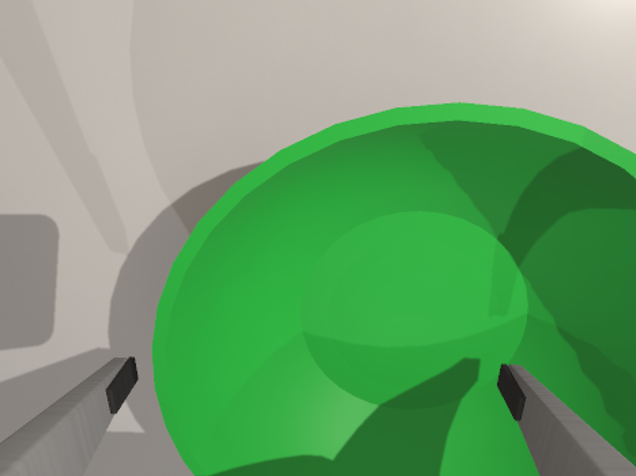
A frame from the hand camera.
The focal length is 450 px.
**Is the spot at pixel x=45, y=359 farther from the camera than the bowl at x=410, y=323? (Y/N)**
Y

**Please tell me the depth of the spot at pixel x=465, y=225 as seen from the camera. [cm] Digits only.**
12.1

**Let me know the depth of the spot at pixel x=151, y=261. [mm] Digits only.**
138

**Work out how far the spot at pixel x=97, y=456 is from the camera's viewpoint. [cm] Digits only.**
16.7

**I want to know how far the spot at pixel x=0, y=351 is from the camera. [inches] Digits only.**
6.1

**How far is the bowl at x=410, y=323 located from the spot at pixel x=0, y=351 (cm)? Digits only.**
13.8

